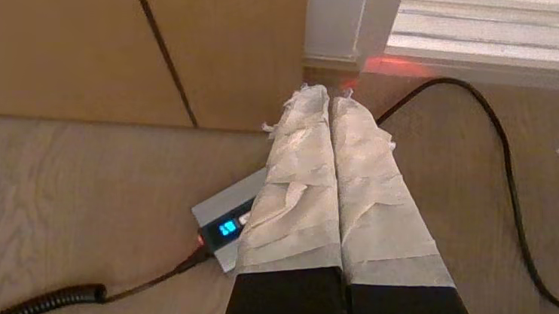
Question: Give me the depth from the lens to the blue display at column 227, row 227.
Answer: About 669 mm

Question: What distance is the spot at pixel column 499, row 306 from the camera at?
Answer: About 685 mm

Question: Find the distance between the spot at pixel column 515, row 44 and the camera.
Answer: About 751 mm

